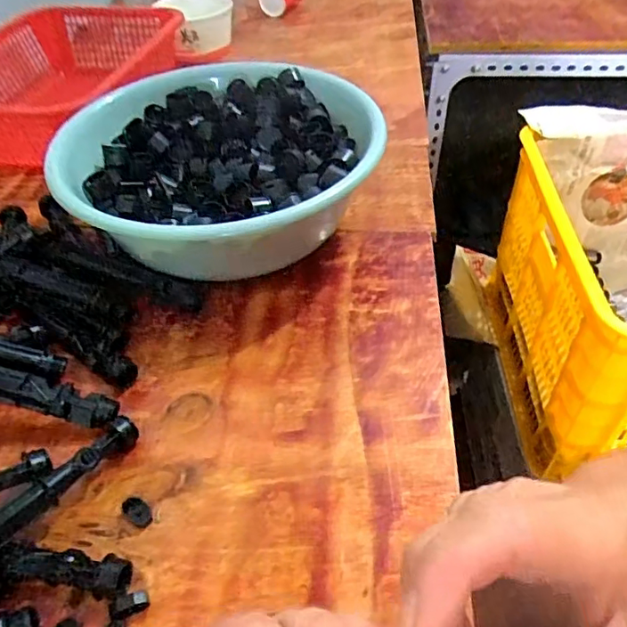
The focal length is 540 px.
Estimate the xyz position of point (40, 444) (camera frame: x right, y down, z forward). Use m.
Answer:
(-0.199, 0.096, 0.393)

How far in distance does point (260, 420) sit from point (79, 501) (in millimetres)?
131

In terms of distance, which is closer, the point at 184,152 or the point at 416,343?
the point at 416,343

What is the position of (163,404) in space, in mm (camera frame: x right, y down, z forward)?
(-114, 69, 411)

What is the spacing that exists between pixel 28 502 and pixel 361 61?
30.87 inches

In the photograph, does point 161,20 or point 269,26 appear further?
point 269,26

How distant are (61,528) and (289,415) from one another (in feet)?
0.541

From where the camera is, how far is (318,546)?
32.9 centimetres

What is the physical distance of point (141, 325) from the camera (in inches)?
18.26

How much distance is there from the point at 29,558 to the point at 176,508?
8.7 centimetres

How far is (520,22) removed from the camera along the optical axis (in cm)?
87.2

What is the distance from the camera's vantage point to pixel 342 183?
42.7 cm

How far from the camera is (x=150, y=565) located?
329 millimetres

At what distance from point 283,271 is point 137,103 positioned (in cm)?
24.0

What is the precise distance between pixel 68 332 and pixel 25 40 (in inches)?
22.90

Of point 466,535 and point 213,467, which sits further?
point 213,467

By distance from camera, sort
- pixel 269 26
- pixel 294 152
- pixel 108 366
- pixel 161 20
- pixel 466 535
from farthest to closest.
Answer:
pixel 269 26, pixel 161 20, pixel 294 152, pixel 108 366, pixel 466 535

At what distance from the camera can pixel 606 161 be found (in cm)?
77.5

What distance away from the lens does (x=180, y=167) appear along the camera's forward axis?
0.536 metres

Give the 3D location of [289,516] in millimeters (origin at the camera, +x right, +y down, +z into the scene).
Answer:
(-16, 129, 343)

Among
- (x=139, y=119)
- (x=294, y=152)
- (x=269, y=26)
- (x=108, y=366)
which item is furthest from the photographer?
(x=269, y=26)

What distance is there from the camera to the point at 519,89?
2.917 feet

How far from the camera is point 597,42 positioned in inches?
33.83
